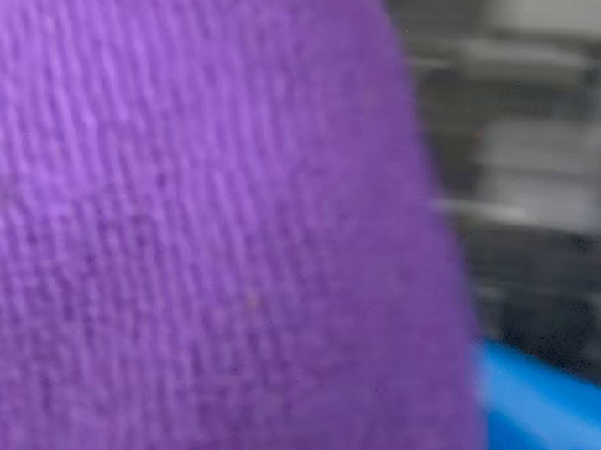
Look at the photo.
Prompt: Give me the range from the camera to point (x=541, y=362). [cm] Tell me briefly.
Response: Point (x=541, y=362) lies at roughly 10.0 centimeters from the camera.

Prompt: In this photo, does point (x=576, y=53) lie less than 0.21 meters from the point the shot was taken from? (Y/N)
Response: Y

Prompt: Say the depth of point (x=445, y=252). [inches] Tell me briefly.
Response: Measured from the camera, point (x=445, y=252) is 3.0 inches away.

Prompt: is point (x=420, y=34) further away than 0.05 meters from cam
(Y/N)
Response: Y

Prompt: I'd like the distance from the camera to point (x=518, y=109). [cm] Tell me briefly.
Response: The camera sees point (x=518, y=109) at a depth of 9.3 centimeters.

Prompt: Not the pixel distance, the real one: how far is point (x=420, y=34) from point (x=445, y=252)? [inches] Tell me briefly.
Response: From point (x=420, y=34) to point (x=445, y=252) it is 1.3 inches.

